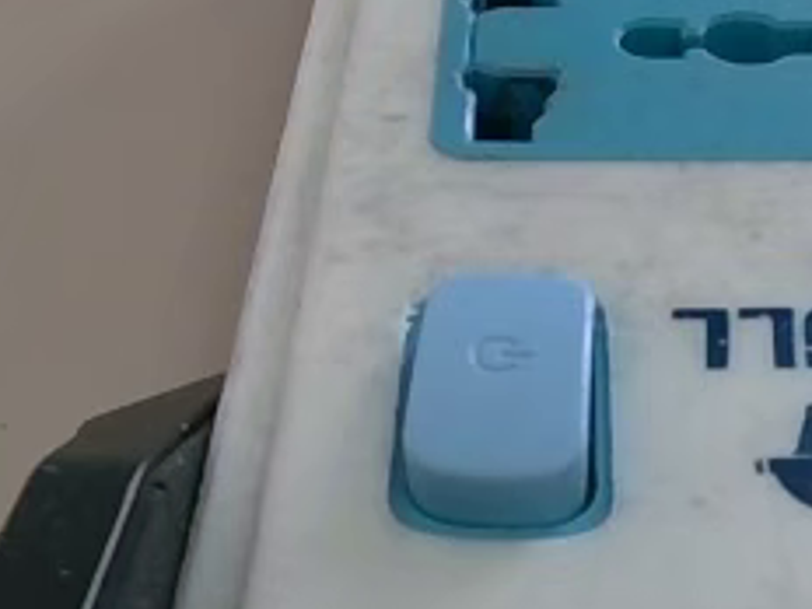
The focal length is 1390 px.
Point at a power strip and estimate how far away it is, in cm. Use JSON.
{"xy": [677, 551], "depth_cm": 7.6}
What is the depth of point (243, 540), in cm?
7.7
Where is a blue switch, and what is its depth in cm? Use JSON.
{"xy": [498, 446], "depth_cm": 7.6}
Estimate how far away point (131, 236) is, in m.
0.141
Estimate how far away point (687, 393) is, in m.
0.083
